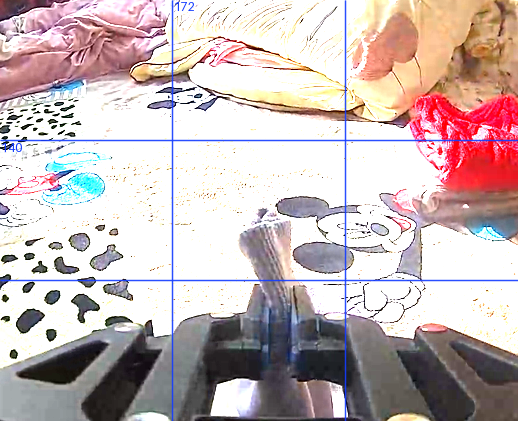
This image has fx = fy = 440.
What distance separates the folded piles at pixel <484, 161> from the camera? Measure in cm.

52.1 cm

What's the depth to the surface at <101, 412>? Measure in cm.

7.0 cm

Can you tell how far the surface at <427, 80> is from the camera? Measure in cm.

86.1 cm

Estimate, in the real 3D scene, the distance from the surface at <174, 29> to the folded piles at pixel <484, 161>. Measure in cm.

89.5 cm

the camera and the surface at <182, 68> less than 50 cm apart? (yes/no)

No

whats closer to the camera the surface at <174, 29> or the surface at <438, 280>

The surface at <438, 280>

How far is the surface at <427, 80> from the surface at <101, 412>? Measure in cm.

93.4 cm

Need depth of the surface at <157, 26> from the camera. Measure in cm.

124.4 cm

